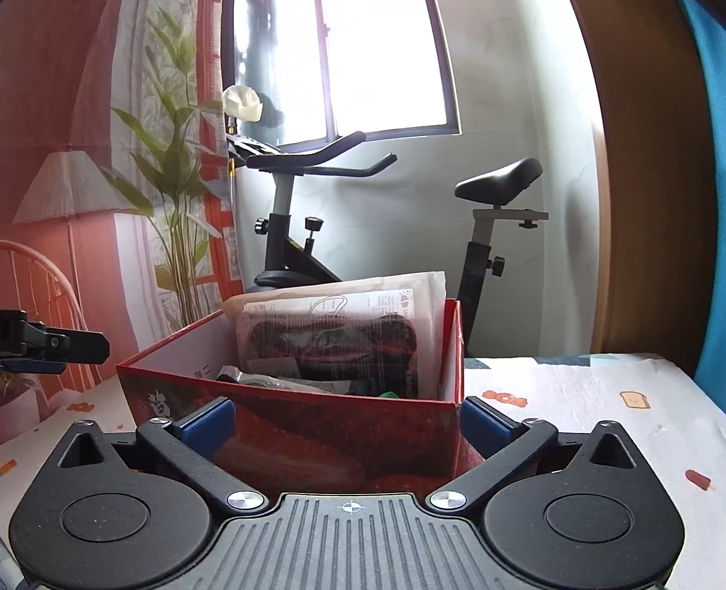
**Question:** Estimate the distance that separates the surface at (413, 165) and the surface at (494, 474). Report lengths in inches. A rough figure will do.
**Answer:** Roughly 46 in

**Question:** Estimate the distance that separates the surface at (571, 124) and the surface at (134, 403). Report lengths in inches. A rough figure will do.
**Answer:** Roughly 37 in

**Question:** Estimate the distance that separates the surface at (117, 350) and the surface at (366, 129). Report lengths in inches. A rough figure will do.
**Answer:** Roughly 46 in

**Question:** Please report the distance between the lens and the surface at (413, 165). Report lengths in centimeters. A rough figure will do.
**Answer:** Roughly 112 cm

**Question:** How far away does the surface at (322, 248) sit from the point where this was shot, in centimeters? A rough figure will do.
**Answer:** Roughly 128 cm

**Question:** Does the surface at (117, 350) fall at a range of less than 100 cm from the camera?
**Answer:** Yes

